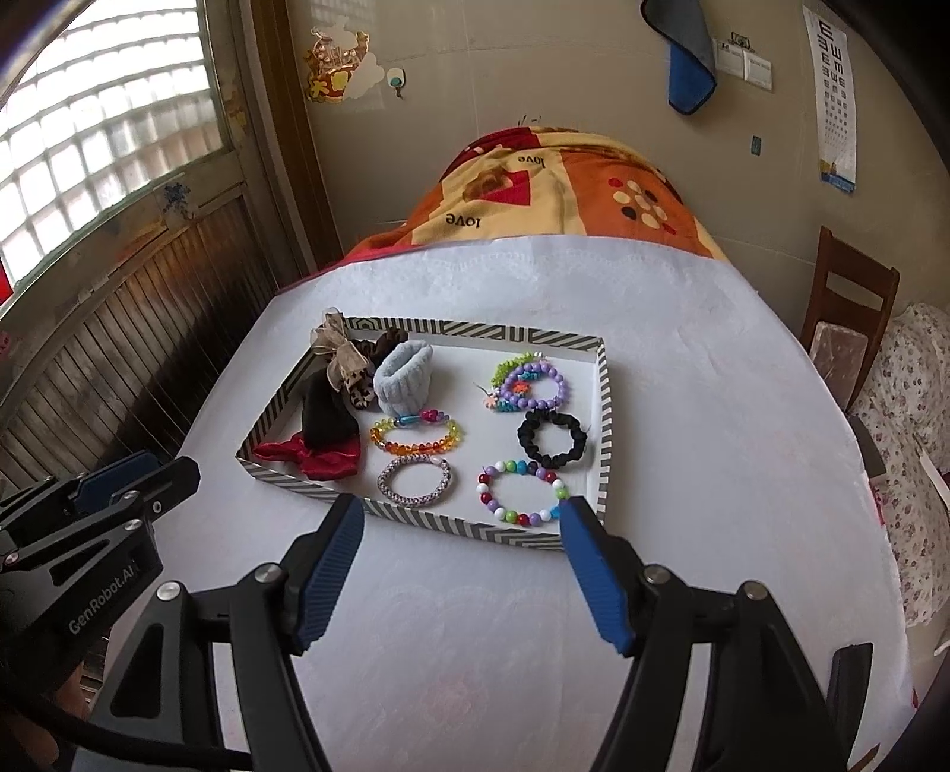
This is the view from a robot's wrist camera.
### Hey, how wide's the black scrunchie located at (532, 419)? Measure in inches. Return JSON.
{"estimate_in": 2.4}

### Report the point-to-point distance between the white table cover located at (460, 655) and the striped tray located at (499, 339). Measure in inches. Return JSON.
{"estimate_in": 12.5}

